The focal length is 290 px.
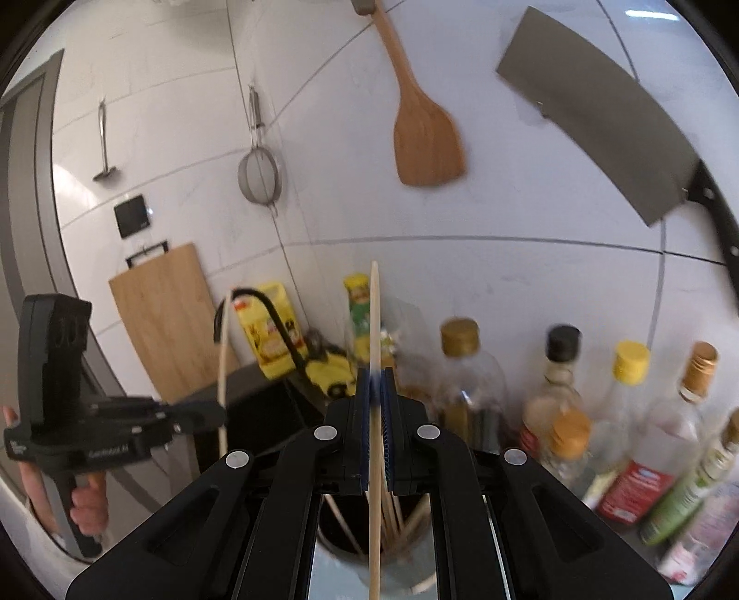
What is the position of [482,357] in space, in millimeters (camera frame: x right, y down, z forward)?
(104, 46, 243)

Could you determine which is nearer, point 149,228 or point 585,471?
point 585,471

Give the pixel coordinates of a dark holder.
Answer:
[342,526]

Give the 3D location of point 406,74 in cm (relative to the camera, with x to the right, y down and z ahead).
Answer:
(4.1, -25.2, 23.0)

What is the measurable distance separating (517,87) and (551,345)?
0.728 ft

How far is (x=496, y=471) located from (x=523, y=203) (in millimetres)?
233

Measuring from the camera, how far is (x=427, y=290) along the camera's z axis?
375 millimetres

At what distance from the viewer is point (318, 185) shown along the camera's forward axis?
475 millimetres

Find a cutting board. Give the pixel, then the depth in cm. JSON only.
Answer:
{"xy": [162, 319], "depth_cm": 57.2}

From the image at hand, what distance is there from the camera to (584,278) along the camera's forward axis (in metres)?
0.199

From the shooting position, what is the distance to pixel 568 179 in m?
0.174

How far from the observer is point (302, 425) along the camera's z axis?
76.4cm

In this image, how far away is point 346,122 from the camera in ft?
1.138

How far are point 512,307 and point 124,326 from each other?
799mm

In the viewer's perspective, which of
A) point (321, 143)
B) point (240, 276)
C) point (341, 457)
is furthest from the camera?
point (240, 276)

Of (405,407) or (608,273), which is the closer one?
(405,407)

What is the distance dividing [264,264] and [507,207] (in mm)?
654

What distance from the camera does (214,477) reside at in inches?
2.18

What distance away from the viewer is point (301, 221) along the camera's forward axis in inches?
23.30
